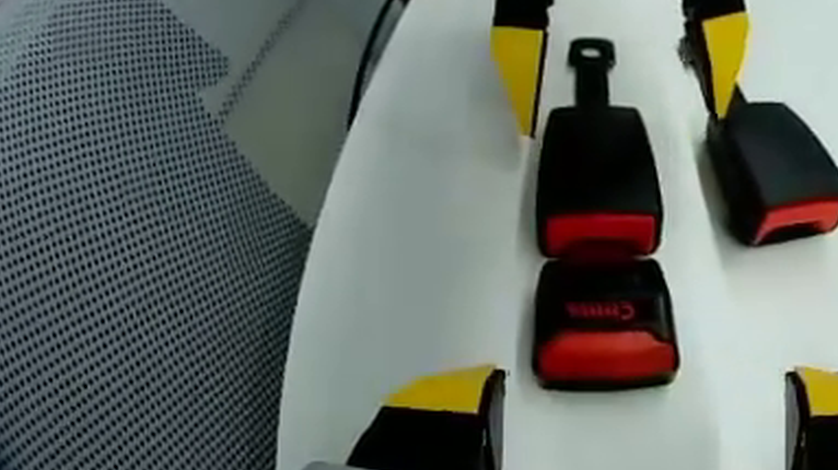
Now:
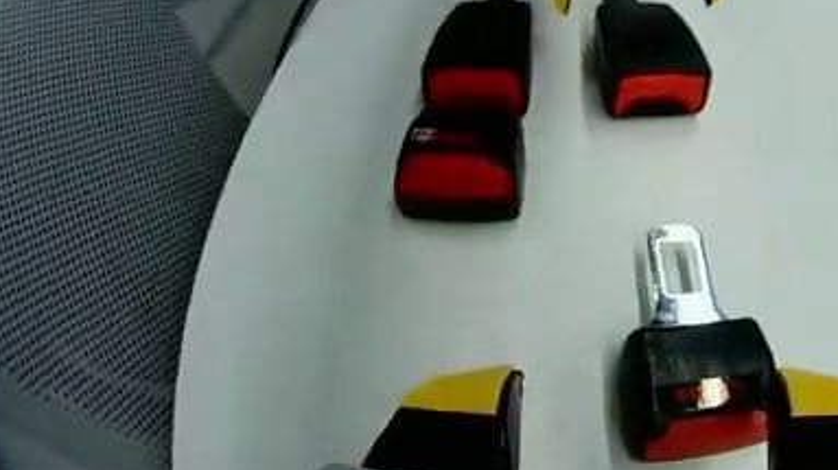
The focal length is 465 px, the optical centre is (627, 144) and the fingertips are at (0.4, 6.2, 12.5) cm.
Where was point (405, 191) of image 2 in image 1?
[552, 367]
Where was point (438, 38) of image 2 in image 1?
[542, 164]
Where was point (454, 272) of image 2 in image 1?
[609, 441]
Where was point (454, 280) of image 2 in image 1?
[611, 450]
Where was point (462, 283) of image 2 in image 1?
[620, 451]
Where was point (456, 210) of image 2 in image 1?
[608, 383]
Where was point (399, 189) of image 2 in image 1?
[540, 360]
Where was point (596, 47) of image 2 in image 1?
[719, 163]
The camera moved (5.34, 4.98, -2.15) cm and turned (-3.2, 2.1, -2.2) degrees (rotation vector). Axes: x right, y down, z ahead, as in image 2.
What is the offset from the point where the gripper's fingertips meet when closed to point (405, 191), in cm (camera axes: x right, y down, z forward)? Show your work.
Match in image 1: (552, 367)
Lens distortion: too large to triangulate
Estimated depth: about 16.7 cm
Right of the camera: about -8.7 cm
Down from the camera: about 1.8 cm
From the fingertips = (right, down, depth) - fingertips = (-8.7, 1.8, 16.7) - (0.4, 6.2, 12.5) = (-9.1, -4.4, 4.2) cm
Between the fingers? no
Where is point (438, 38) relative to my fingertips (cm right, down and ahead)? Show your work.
Match in image 1: (542, 164)
Lens distortion: too large to triangulate
Estimated depth: about 21.3 cm
Right of the camera: about -9.4 cm
Down from the camera: about -5.3 cm
From the fingertips = (right, down, depth) - fingertips = (-9.4, -5.3, 21.3) - (0.4, 6.2, 12.5) = (-9.8, -11.5, 8.8) cm
Between the fingers? no
